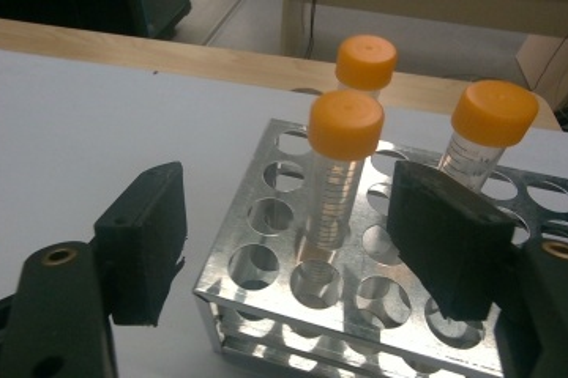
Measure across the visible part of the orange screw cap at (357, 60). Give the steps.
Actual size ≈ 1.9 cm
Edges: (338, 57), (392, 68)
Apparent size = √((392 - 338)² + (68 - 57)²) = 55 px
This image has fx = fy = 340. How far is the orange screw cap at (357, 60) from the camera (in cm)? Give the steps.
Depth = focal length × actual size / apparent size = 340 × 1.9 / 55 = 11.7 cm
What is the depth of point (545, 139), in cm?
29.2
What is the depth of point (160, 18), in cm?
157.1
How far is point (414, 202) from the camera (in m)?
0.087
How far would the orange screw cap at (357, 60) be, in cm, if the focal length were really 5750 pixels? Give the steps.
Depth = focal length × actual size / apparent size = 5750 × 1.9 / 55 = 198.6 cm
